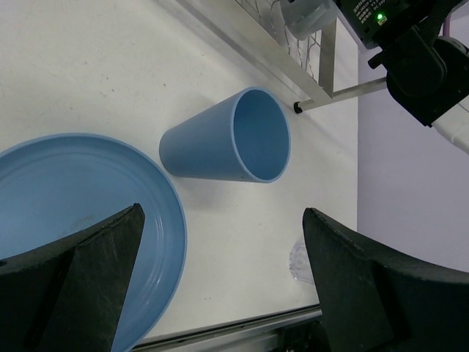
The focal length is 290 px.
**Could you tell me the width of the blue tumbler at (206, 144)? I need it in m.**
About 0.074 m across.

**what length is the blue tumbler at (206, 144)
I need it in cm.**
It's about 13.1 cm long.

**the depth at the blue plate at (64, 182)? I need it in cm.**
24.9 cm.

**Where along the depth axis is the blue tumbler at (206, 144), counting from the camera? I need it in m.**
Approximately 0.258 m.

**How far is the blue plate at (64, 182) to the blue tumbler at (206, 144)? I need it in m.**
Around 0.129 m, point to point.

